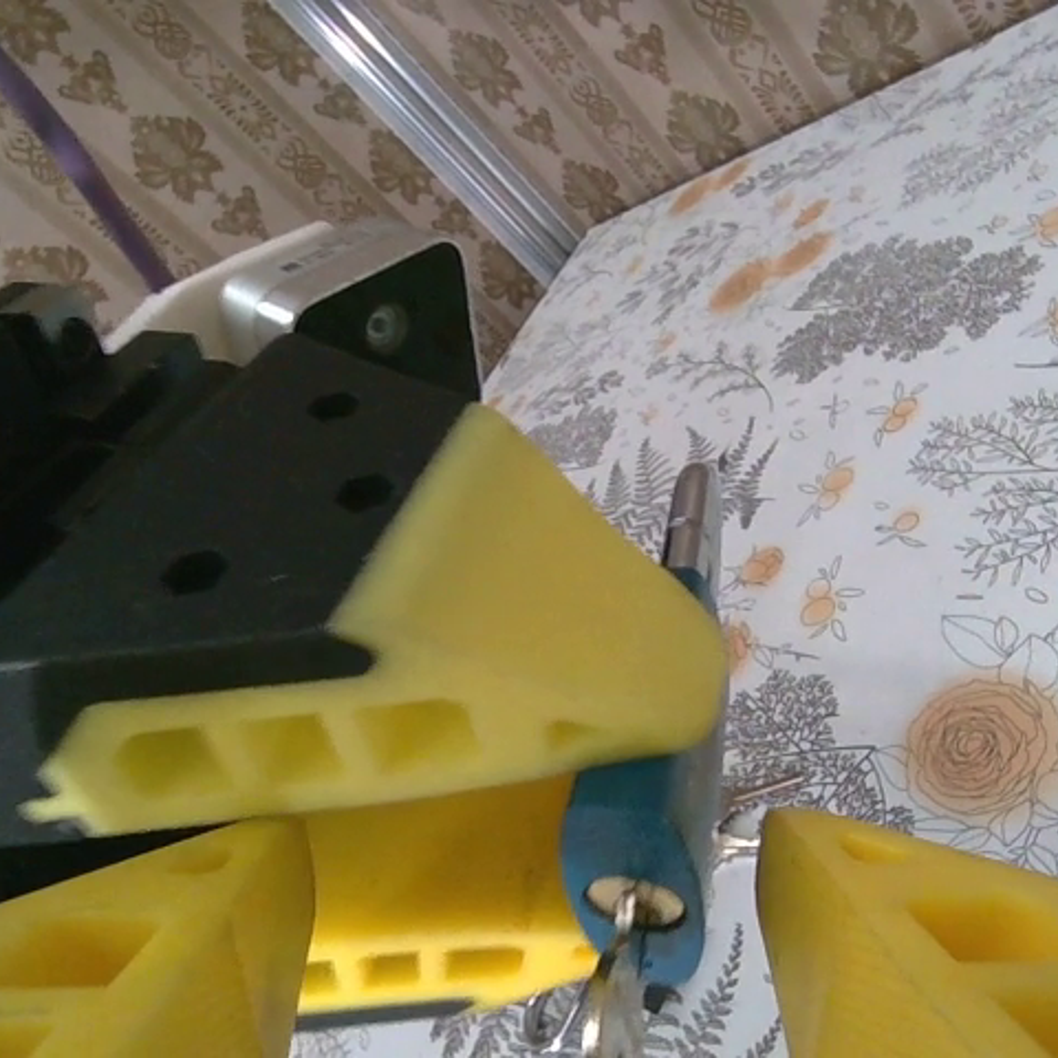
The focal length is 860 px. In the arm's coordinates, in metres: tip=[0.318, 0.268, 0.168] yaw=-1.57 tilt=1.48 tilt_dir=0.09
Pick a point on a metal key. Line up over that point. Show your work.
Metal key: at (611, 970)
Going straight down, the gripper lands at: (535, 856)
Error right in the image ≈ 0.004 m
Error up in the image ≈ -0.012 m
Image right, in the arm's axes = (cos(yaw), sin(yaw)) = (cos(-1.57), sin(-1.57)) = (0.001, -1.000)
Image up, in the arm's axes = (-sin(yaw), cos(yaw)) = (1.000, 0.001)
Move = error right × image right + error up × image up = 0.004 × (0.001, -1.000) + (-0.012) × (1.000, 0.001) = (-0.012, -0.004) m
Target = tip + move = (0.318, 0.268) + (-0.012, -0.004) = (0.306, 0.264) m
Length of the move = √((-0.012)² + (-0.004)²) = 0.013 m
Lined up already (within 0.02 m)? 0.013 < 0.02, so yes
